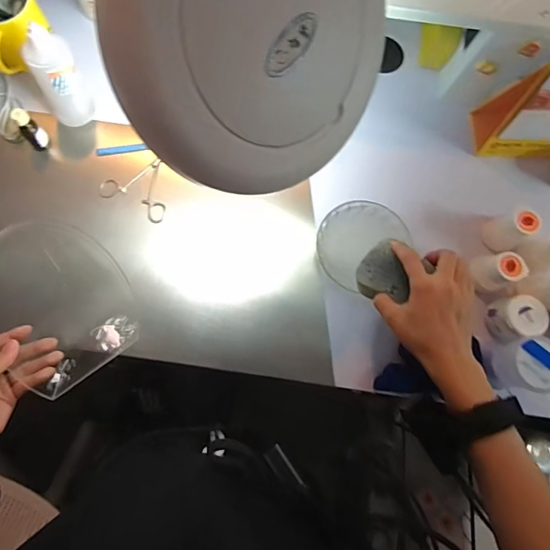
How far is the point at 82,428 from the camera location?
1241 millimetres

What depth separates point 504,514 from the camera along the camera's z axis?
1.227 ft

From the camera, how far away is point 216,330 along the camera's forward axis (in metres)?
0.577

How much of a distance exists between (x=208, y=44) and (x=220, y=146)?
62mm

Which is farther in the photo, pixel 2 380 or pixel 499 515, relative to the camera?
pixel 2 380

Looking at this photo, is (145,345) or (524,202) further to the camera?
(524,202)

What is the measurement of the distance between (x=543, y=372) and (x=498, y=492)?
0.651ft

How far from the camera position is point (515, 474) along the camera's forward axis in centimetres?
37.5

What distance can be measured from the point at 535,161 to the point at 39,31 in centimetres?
70.8

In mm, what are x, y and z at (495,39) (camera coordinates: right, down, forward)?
(285, -309, 562)

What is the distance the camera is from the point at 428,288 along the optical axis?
17.17 inches

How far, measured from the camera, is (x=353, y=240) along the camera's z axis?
567mm

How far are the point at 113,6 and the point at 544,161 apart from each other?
66.1cm

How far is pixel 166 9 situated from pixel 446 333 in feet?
1.205

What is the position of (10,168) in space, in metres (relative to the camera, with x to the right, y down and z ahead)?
(-0.394, -0.159, 0.583)

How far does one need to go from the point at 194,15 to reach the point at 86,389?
127.1 centimetres

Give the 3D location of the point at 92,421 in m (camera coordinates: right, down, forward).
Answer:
(-0.552, 0.436, 1.249)

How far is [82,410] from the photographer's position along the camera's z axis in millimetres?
1261

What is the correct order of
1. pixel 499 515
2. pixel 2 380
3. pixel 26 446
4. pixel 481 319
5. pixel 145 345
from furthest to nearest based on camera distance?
pixel 26 446
pixel 481 319
pixel 145 345
pixel 2 380
pixel 499 515

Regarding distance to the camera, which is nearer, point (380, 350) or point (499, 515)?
point (499, 515)

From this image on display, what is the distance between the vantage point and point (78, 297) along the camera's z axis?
478mm

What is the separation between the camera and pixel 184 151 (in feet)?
0.876

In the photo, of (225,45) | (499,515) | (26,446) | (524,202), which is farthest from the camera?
(26,446)
